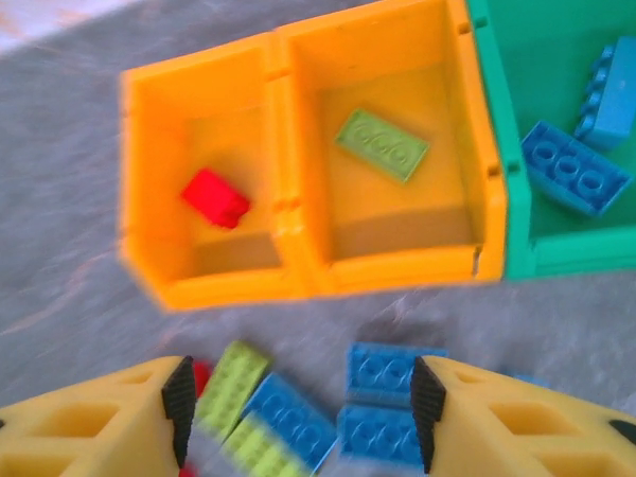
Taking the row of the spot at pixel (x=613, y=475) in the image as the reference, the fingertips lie above it.
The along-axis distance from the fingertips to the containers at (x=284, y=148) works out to 18.4cm.
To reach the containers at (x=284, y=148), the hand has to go left.
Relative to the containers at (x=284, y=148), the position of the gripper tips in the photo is lower.
